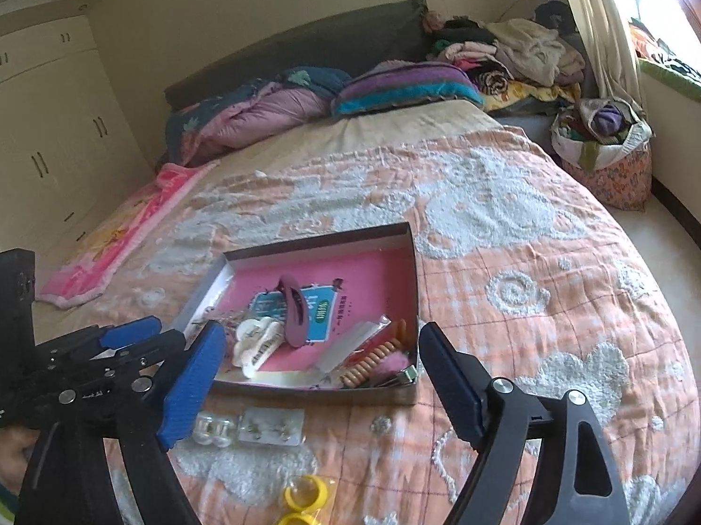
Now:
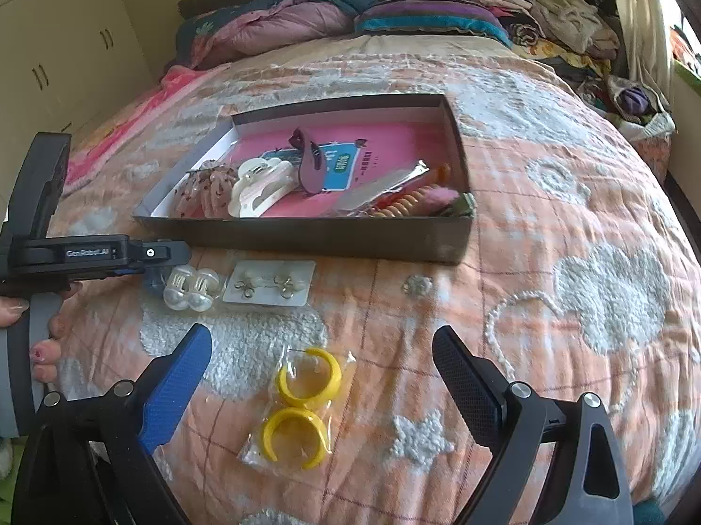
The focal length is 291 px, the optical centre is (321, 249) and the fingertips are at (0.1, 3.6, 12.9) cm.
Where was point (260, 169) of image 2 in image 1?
[254, 332]
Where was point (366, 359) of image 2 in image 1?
[345, 479]
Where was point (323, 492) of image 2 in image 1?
out of view
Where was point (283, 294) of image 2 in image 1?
[282, 437]
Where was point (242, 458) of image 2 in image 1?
out of view
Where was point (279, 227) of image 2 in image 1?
[273, 392]
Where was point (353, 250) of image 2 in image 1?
[331, 402]
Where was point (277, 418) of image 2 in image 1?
[285, 519]
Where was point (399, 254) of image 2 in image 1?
[365, 403]
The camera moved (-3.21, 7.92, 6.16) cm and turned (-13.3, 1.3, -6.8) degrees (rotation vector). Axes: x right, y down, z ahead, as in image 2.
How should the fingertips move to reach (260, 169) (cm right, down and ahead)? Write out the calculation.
In image 1: (254, 332)
Lens distortion: too large to triangulate
Estimated depth ≈ 24.4 cm
Right of the camera ≈ -5.4 cm
Down from the camera ≈ -7.0 cm
Offset = (right, down, depth) - fingertips = (-5.4, -7.0, 24.4) - (0.1, 3.6, 12.9) = (-5.5, -10.6, 11.5) cm
If I closed now, would that point be between the fingertips? no
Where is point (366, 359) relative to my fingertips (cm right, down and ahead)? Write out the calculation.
In image 1: (345, 479)
Lens distortion: too large to triangulate
Estimated depth ≈ 16.0 cm
Right of the camera ≈ 2.6 cm
Down from the camera ≈ 6.4 cm
Offset = (right, down, depth) - fingertips = (2.6, 6.4, 16.0) - (0.1, 3.6, 12.9) = (2.5, 2.8, 3.1) cm
If I closed now, would that point be between the fingertips? no
